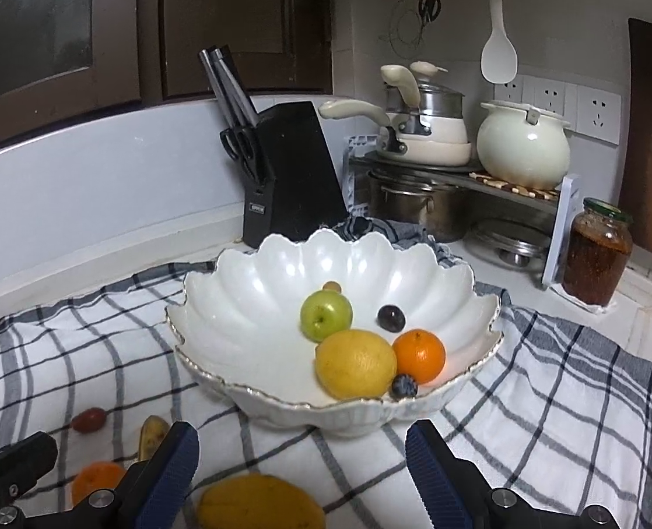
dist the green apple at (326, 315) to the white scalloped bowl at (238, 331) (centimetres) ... 9.1
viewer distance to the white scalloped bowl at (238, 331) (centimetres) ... 34.1
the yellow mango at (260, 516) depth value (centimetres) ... 15.0
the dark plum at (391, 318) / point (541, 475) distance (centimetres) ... 20.2
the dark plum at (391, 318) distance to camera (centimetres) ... 34.5
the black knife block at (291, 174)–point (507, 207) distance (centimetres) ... 40.9
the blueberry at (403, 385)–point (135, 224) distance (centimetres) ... 46.8
